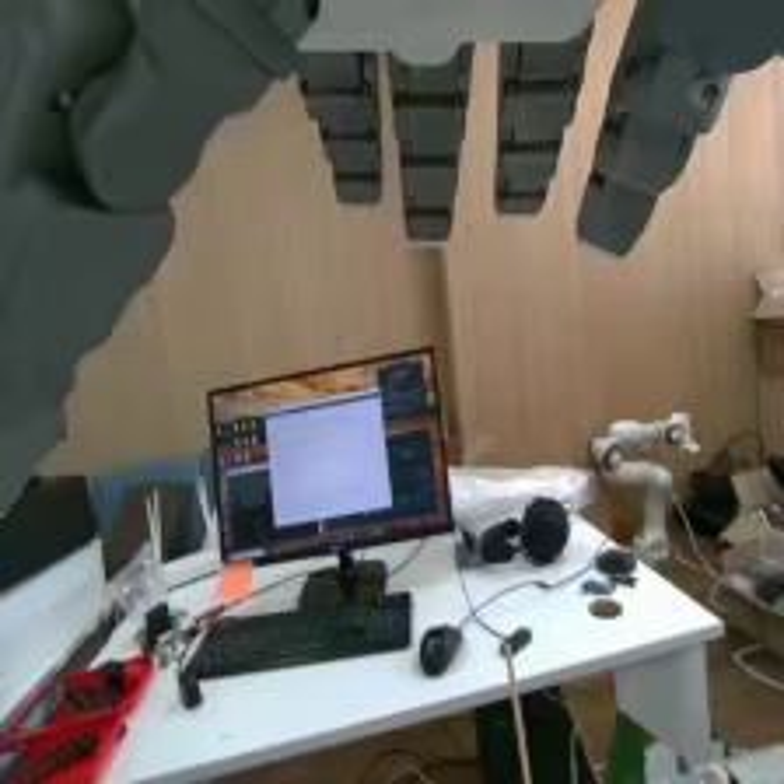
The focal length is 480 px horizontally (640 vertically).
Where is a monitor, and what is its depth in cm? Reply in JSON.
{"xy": [327, 460], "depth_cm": 107.7}
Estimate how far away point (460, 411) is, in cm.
248.0
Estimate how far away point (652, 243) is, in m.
2.714
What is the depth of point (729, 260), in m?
2.799
